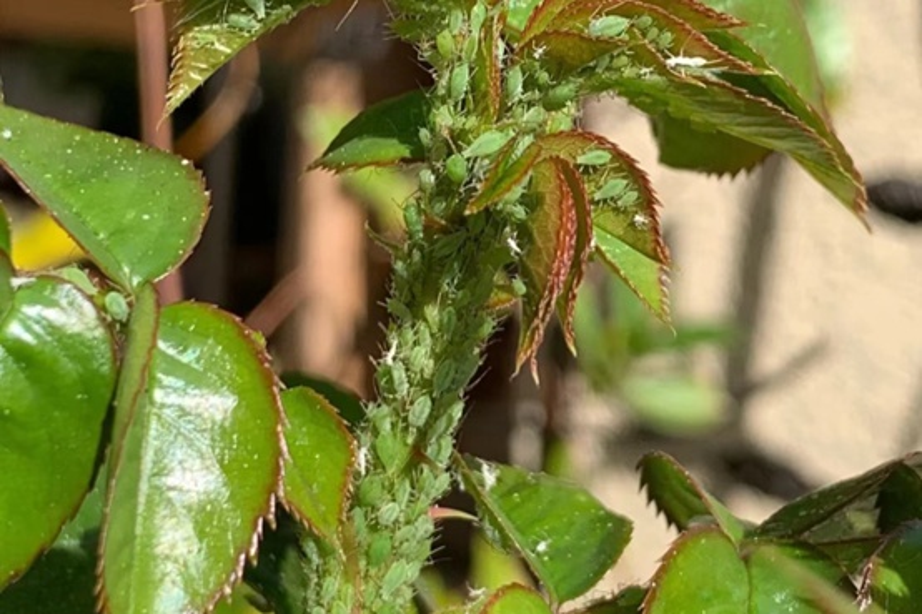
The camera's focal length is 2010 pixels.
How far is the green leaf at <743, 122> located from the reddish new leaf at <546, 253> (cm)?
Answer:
About 2.1 centimeters
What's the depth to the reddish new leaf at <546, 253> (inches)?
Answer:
About 5.6 inches
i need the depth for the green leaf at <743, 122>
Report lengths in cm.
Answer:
About 15.2 centimeters
